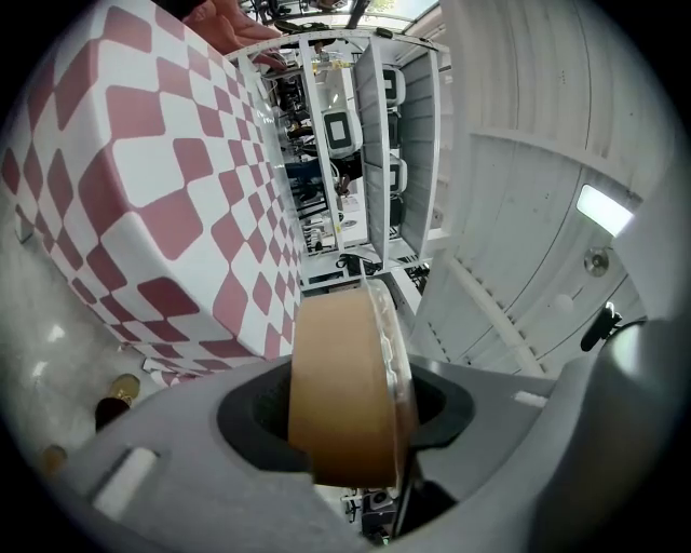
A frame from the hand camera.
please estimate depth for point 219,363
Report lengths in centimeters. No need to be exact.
30 centimeters
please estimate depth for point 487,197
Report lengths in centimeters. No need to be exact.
169 centimeters
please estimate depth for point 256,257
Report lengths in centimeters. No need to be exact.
36 centimeters
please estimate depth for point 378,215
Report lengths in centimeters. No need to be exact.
162 centimeters
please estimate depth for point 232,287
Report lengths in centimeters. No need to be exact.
25 centimeters
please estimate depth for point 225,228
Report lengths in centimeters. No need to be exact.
25 centimeters
